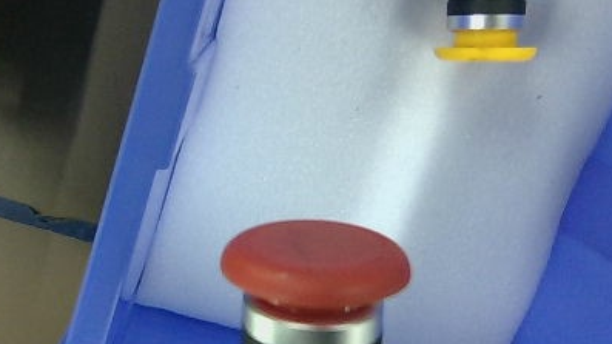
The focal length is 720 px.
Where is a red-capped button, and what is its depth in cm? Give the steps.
Position in the image: (315, 270)
Endpoints: (222, 269), (409, 269)
Apparent size = 409 − 222 = 187 px
Physical size ≈ 3.8 cm
Depth = focal length × physical size ÷ apparent size = 720 × 3.8 ÷ 187 = 14.6 cm
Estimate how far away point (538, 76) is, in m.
0.306
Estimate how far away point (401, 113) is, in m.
0.309
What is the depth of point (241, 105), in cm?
30.7
